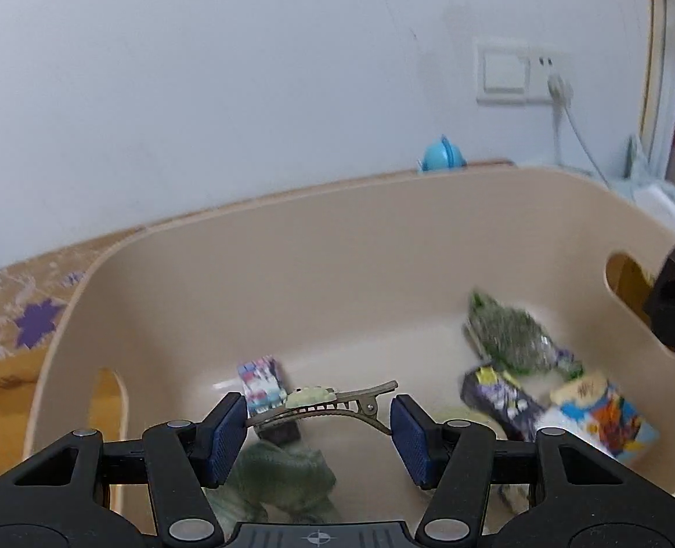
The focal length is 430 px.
Q1. For pixel <630, 171> and pixel <343, 206>, whose distance to the camera is larger?
A1. Looks like pixel <630, 171>.

Q2. Now find how far pixel <666, 458> is from pixel <343, 206>.
A2. I'd say 23.9 cm.

Q3. Which of pixel <321, 306> or pixel <73, 268> is the shorter distance from the camera?
A3. That would be pixel <321, 306>.

Q4. In this photo, does pixel <666, 458> lie less than 40 cm from the point the shot was taken from?
A4. Yes.

